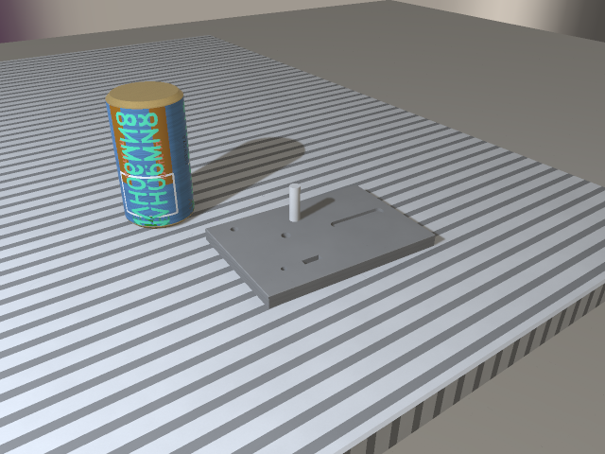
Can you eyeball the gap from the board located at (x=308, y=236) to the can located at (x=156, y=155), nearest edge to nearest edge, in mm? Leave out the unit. 36
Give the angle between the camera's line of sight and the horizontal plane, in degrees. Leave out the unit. 31
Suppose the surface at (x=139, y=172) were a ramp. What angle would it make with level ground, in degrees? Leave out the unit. 90
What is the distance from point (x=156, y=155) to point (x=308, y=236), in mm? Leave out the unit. 149
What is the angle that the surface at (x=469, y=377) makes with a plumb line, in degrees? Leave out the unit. 1
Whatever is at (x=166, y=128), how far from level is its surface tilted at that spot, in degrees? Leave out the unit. 90
